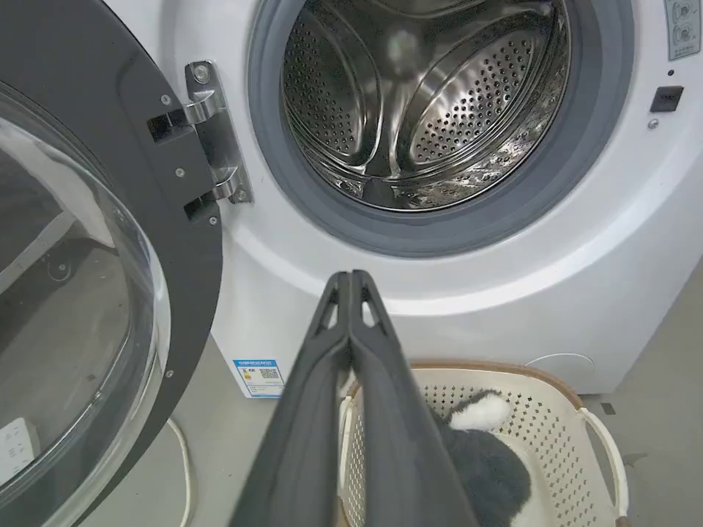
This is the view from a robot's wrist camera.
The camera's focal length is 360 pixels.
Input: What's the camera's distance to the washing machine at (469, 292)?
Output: That's 18.4 inches.
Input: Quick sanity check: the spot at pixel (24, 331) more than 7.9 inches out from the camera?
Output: Yep
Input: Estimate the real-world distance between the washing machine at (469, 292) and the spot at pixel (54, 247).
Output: Best guess: 16.7 inches.
